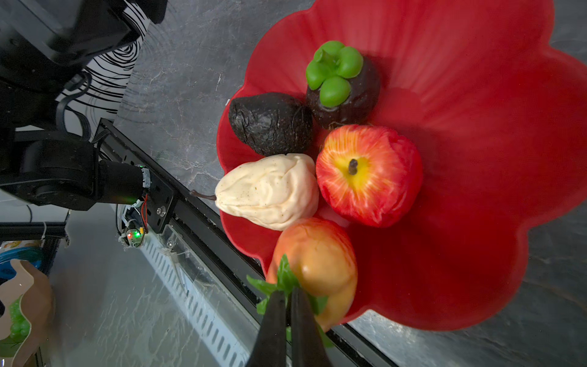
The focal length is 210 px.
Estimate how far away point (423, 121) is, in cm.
16.7
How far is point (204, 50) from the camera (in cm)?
34.7
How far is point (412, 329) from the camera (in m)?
0.153
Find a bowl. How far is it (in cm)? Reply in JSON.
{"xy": [476, 127], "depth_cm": 14.0}
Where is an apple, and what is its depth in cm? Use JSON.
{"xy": [368, 175], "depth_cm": 12.0}
